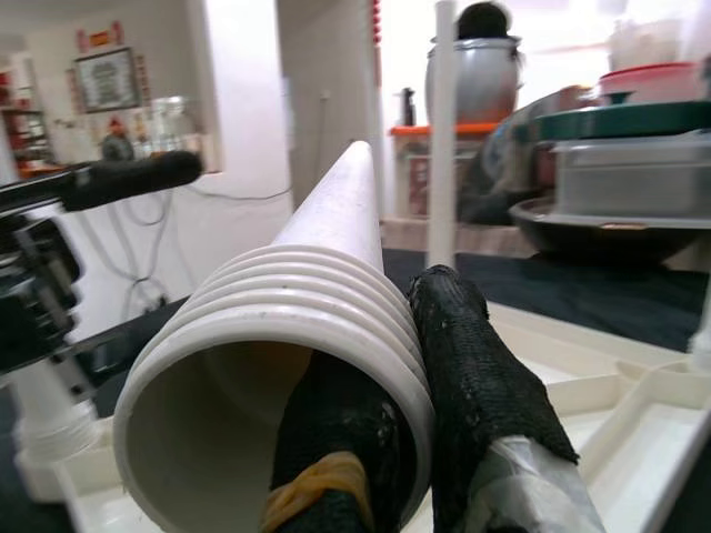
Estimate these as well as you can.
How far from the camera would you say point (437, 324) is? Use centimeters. I'd estimate 7.5 centimetres.
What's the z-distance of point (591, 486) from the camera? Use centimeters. Looks like 29.0 centimetres.
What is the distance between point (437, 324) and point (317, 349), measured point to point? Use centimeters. Around 2.3 centimetres, point to point.
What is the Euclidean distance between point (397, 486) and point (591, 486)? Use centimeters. roughly 29.5 centimetres
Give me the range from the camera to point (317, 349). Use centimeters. The depth is 6.1 centimetres.
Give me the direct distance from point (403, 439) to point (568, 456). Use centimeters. It comes to 2.3 centimetres.
